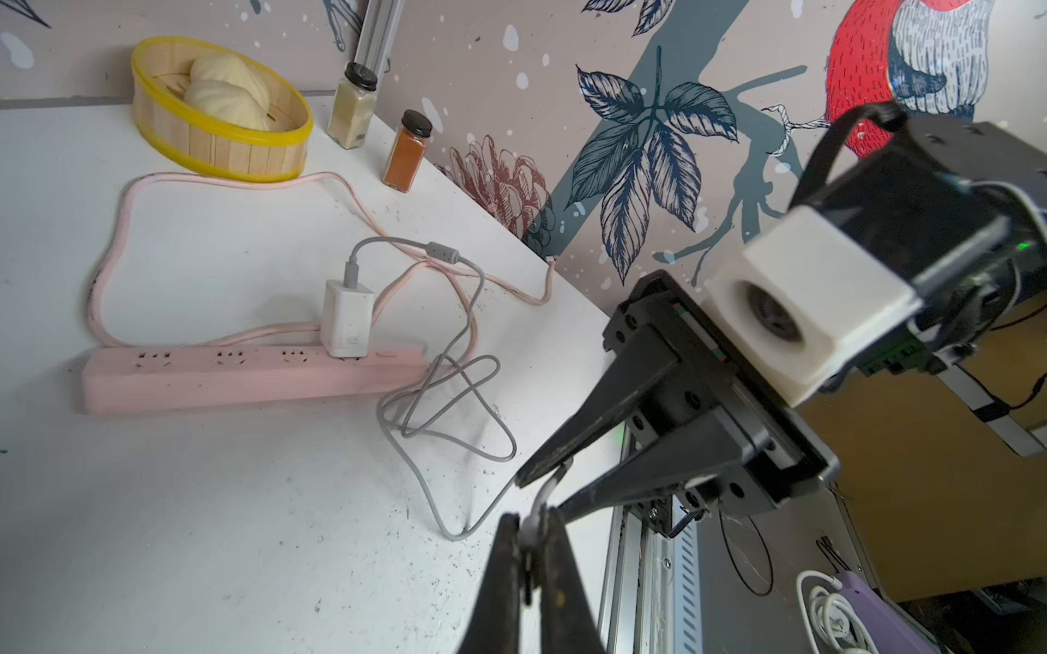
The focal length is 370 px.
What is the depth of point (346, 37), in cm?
68.4
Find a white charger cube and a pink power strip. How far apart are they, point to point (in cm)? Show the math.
White charger cube: pixel (347, 303), depth: about 31.3 cm
Pink power strip: pixel (136, 380), depth: about 23.7 cm
Offset in the image plane: about 11.2 cm
Depth offset = 31.3 - 23.7 = 7.6 cm
Total distance = sqrt(offset in the image plane^2 + depth offset^2) = sqrt(11.2^2 + 7.6^2) = 13.5 cm
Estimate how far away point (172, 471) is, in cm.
24.8
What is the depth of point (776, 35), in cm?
52.0
